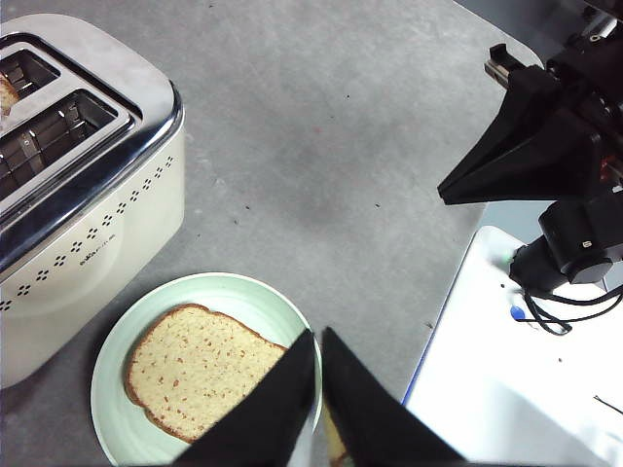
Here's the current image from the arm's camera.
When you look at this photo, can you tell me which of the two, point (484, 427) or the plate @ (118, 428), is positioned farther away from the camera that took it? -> point (484, 427)
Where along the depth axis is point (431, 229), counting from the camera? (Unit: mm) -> 579
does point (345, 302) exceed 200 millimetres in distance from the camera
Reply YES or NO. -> YES
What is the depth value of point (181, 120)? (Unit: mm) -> 337
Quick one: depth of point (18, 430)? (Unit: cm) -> 36.1
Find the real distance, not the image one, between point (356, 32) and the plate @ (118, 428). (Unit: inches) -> 26.0
